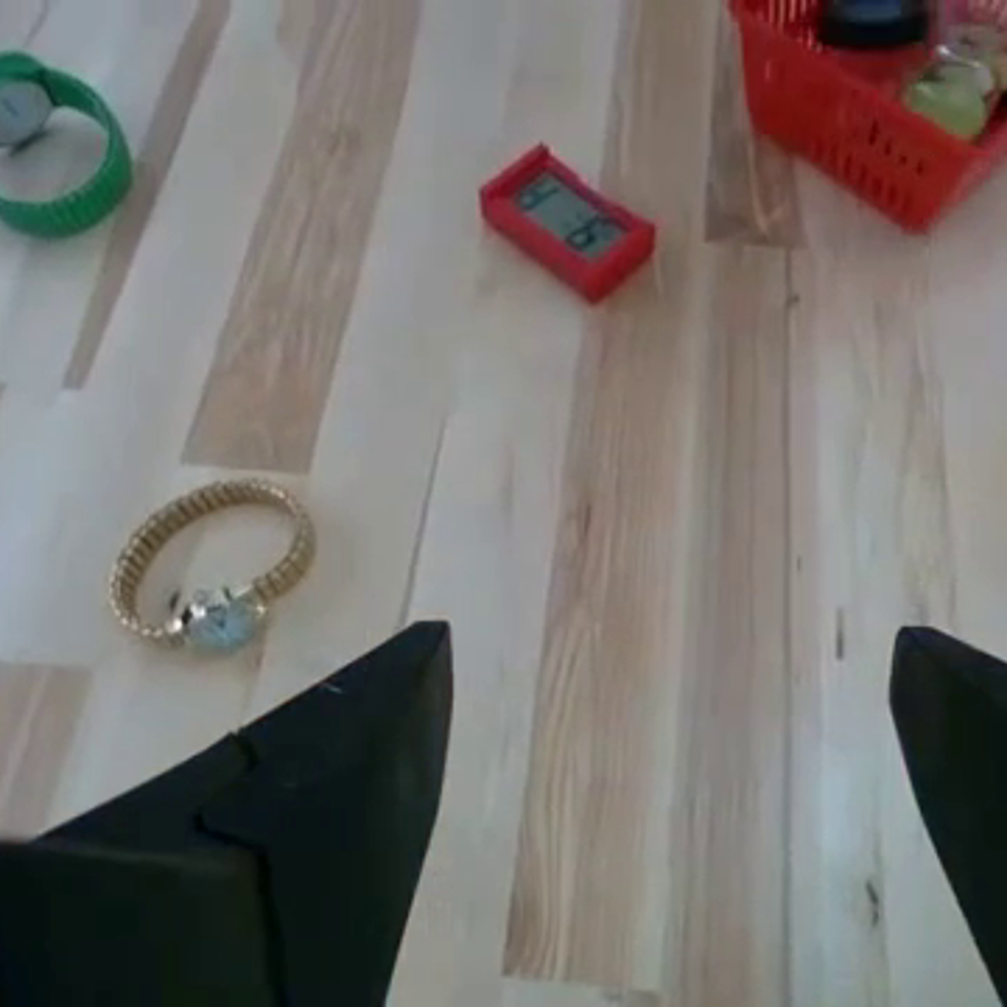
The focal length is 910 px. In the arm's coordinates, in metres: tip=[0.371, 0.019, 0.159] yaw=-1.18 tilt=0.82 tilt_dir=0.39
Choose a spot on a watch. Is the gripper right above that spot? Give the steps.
Watch: at (6, 96)
Going straight down, the gripper lands at: (622, 840)
Error right in the picture: about -0.239 m
Error up in the picture: about 0.273 m
Picture right, in the arm's axes = (cos(yaw), sin(yaw)) = (cos(-1.18), sin(-1.18)) = (0.381, -0.925)
Picture up, in the arm's axes = (-sin(yaw), cos(yaw)) = (0.925, 0.381)
Move = error right * picture right + error up * picture up = -0.239 * (0.381, -0.925) + 0.273 * (0.925, 0.381) = (0.161, 0.325) m
New position = tip + move = (0.371, 0.019) + (0.161, 0.325) = (0.532, 0.344) m
Distance to move = sqrt(0.161^2 + 0.325^2) = 0.363 m
Lined up (within 0.02 m)? 0.363 >= 0.02, so no
